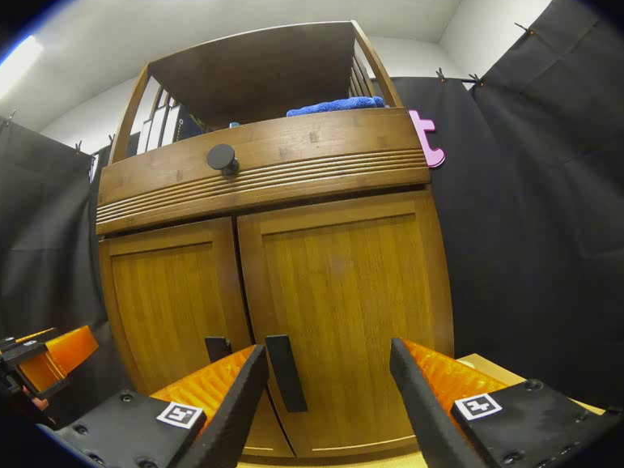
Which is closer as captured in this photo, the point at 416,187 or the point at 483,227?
the point at 416,187

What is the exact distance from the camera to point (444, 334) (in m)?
0.292

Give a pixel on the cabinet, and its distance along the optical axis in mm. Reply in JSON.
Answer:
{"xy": [270, 260], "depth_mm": 328}

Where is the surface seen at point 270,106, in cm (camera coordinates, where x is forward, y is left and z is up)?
(76.6, 14.2, 48.4)

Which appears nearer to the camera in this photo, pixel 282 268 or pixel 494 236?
pixel 282 268

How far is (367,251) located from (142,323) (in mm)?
376

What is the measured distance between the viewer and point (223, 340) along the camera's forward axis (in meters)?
0.296

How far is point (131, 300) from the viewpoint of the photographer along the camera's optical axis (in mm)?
341

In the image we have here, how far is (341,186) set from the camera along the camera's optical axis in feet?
1.064

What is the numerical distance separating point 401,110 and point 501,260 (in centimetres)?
83.0

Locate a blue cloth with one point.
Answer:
(335, 105)

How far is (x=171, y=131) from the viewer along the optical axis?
0.504m

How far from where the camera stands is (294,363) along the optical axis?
29.7 centimetres

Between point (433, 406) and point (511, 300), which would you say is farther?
point (511, 300)

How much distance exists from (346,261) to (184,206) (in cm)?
24.1

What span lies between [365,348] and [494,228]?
855mm

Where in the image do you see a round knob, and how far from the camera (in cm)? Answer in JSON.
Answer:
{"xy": [222, 158], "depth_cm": 30.8}

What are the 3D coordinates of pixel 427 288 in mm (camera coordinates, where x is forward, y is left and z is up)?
(303, -149, -80)

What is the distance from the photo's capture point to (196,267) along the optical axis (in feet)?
1.091

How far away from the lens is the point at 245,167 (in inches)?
13.40
